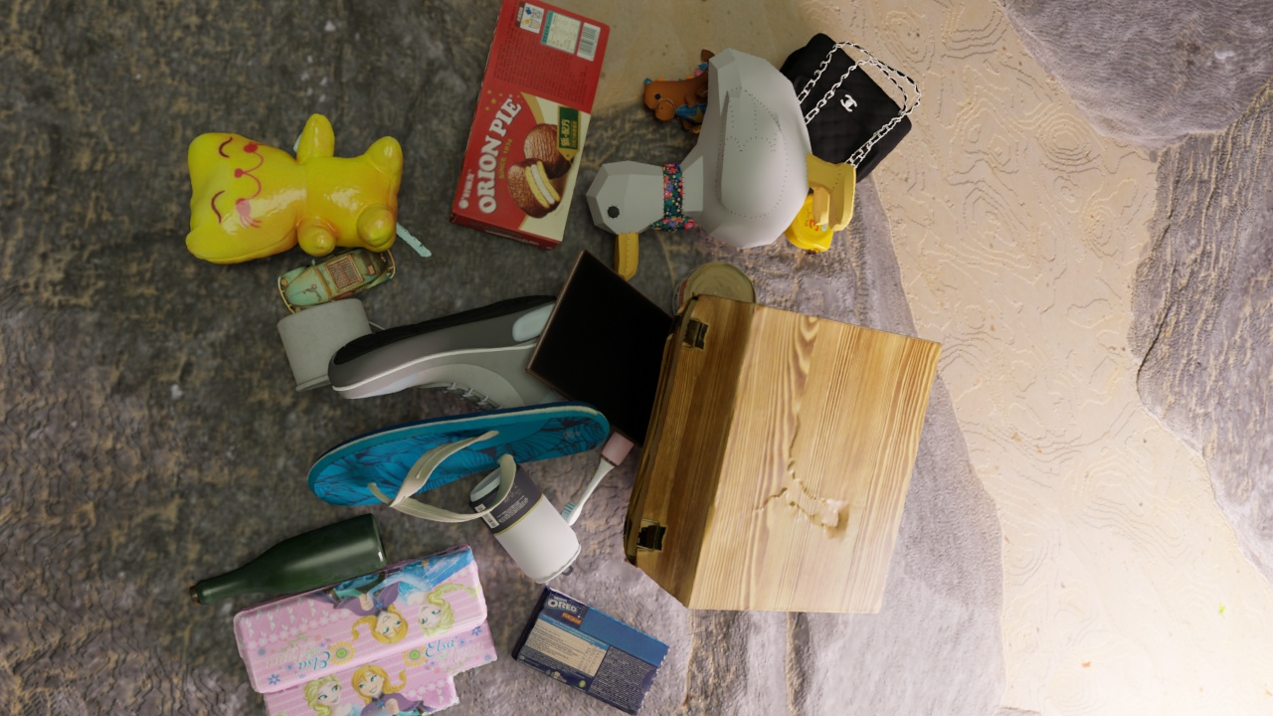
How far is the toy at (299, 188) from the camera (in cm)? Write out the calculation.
Opposite edges: (191, 195), (401, 179)
Physical span parallel to the image plane ~ 19.7 cm
Apparent span = sqrt((401 - 191)**2 + (195 - 179)**2) = 211 px
Focal length ~ 910 px
Distance = focal length * physical span / apparent span = 910 * 19.7 / 211 = 85.0 cm
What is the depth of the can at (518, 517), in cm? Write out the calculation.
Opposite edges: (488, 474), (567, 571)
Physical span parallel to the image plane ~ 12.6 cm
Apparent span = sqrt((567 - 488)**2 + (571 - 474)**2) = 125 px
Distance = focal length * physical span / apparent span = 910 * 12.6 / 125 = 91.7 cm
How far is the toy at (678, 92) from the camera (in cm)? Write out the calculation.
Opposite edges: (701, 51), (701, 126)
Physical span parallel to the image plane ~ 8.2 cm
Apparent span = 126 - 51 = 75 px
Distance = focal length * physical span / apparent span = 910 * 8.2 / 75 = 99.5 cm
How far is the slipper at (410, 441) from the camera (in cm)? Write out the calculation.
Opposite edges: (307, 485), (598, 411)
Physical span parallel to the image plane ~ 27.7 cm
Apparent span = sqrt((598 - 307)**2 + (485 - 411)**2) = 300 px
Distance = focal length * physical span / apparent span = 910 * 27.7 / 300 = 84.0 cm
